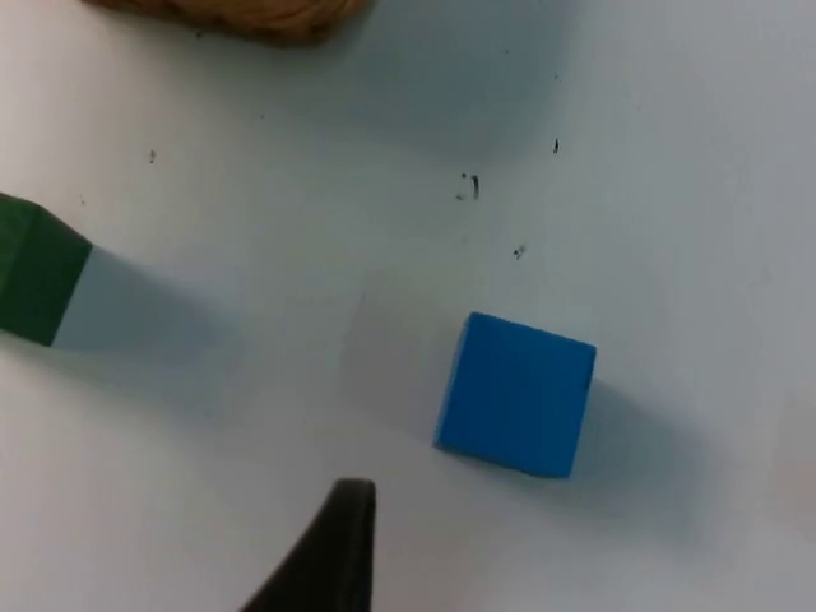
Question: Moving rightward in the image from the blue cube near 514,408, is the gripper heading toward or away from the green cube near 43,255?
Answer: Away from

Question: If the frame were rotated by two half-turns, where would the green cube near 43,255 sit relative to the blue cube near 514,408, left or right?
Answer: Left

